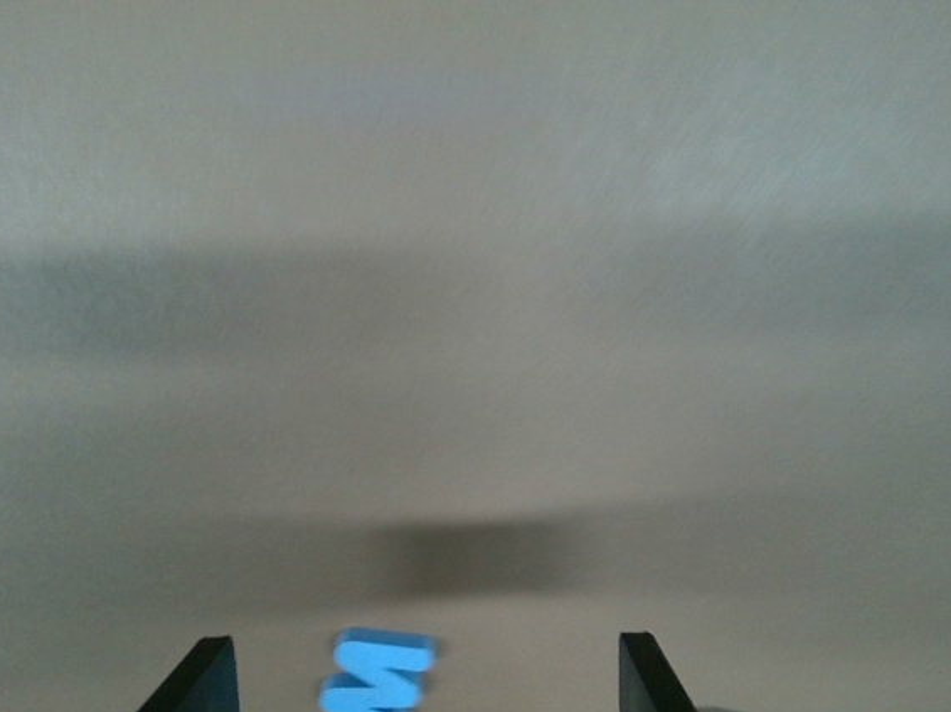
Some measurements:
> Teleop check — nudging the hand 3 cm forward, would it still be short of the blue e-like letter? Answer yes or no.
yes
> The blue e-like letter — how much sideways and how much up or down to line up? Tell me briefly.
2.2 cm to the left and 4.6 cm down, roughly.
